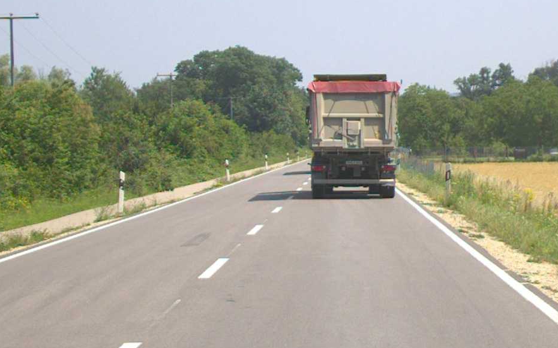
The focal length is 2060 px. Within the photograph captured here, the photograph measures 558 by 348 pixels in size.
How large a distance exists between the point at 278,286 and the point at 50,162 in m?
45.5

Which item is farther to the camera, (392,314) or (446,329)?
(392,314)

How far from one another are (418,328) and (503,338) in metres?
1.11

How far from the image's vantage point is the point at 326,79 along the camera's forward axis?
5861 centimetres

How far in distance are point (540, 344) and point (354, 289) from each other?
233 inches

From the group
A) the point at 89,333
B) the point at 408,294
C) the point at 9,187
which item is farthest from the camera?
the point at 9,187

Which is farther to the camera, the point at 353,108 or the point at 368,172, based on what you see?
the point at 368,172

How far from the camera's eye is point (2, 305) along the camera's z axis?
66.5 ft

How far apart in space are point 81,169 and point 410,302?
48506 millimetres

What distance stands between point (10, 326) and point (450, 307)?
4.12 metres

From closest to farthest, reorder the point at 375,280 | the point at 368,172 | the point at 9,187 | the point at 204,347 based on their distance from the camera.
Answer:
the point at 204,347
the point at 375,280
the point at 9,187
the point at 368,172

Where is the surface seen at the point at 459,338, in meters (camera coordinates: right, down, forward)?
(1.42, 1.28, 16.04)

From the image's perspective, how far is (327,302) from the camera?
1955 centimetres

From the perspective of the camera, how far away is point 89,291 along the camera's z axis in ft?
71.9

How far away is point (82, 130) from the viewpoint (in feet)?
237

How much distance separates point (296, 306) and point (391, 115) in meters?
39.4

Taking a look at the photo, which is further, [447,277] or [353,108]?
[353,108]

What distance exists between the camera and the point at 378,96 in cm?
5866

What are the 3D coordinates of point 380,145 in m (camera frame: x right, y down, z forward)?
(2.86, -0.82, 58.23)

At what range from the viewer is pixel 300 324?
56.6 feet

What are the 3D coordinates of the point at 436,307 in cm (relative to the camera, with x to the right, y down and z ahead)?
(147, 124, 1913)

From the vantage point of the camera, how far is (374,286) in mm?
21818

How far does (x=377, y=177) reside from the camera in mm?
58475
